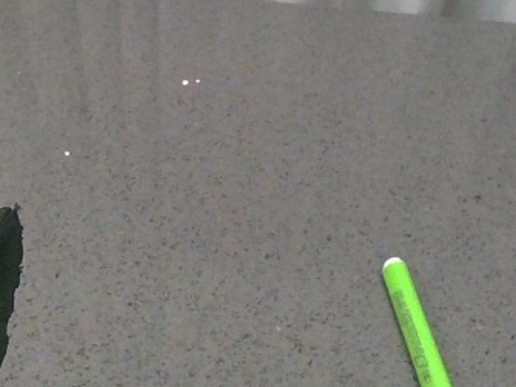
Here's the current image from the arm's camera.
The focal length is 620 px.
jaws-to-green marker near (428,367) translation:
right 10.1 centimetres, down 20.5 centimetres, forward 12.6 centimetres
